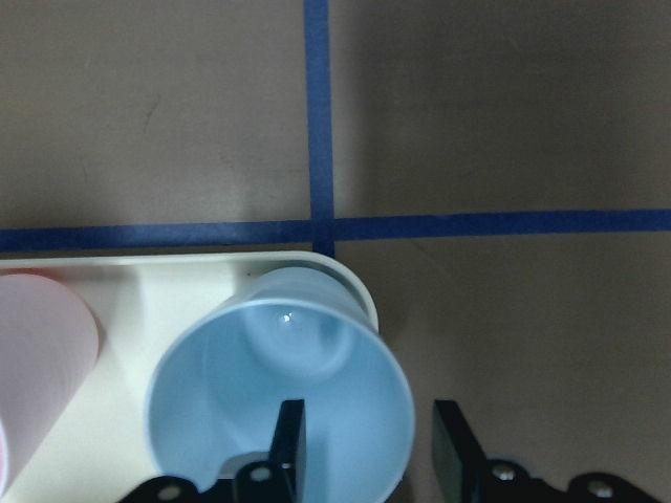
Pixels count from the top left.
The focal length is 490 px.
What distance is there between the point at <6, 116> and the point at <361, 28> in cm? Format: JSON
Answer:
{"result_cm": 15}
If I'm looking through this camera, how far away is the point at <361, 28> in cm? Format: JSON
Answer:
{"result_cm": 19}
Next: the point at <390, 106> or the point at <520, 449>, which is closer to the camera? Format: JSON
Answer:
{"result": "point at <390, 106>"}
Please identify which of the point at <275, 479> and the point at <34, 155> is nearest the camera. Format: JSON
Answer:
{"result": "point at <275, 479>"}
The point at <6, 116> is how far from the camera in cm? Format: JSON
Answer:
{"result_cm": 20}
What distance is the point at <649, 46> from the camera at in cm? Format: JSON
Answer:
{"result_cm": 20}
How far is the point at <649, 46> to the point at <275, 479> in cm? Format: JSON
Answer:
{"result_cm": 22}
